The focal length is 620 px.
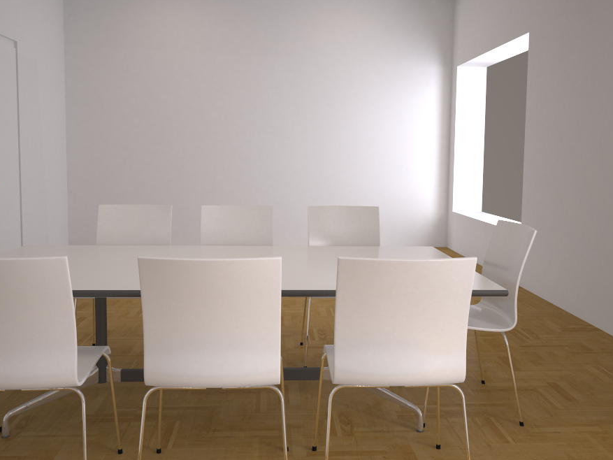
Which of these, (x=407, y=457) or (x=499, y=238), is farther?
(x=499, y=238)

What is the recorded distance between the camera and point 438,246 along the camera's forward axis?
8670 millimetres

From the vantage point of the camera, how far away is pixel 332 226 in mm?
4098

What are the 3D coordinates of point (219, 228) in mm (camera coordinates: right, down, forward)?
(-566, -12, 4051)

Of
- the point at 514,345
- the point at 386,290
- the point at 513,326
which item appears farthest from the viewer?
the point at 514,345

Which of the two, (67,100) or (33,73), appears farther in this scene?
(67,100)

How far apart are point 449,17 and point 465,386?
6196 mm

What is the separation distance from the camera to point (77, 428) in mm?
2886

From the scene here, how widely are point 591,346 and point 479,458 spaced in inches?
77.6

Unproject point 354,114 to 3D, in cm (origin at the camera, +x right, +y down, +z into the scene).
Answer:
(65, -157, 838)

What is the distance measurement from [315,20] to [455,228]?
11.0ft

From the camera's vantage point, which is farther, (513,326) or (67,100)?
(67,100)

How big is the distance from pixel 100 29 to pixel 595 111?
6.22 metres

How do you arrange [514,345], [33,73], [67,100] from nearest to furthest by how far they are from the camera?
1. [514,345]
2. [33,73]
3. [67,100]

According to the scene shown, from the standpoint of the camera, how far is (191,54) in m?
8.17

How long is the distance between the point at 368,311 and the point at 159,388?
793 mm

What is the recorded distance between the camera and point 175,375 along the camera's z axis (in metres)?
2.15

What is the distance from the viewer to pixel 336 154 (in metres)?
8.44

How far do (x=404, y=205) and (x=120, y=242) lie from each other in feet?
17.2

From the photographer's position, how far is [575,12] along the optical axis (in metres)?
4.95

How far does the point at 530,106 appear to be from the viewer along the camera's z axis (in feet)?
19.1

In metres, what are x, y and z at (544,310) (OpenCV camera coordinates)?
(1.98, 0.66, 5.18)

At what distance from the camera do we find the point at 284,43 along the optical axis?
8218 mm
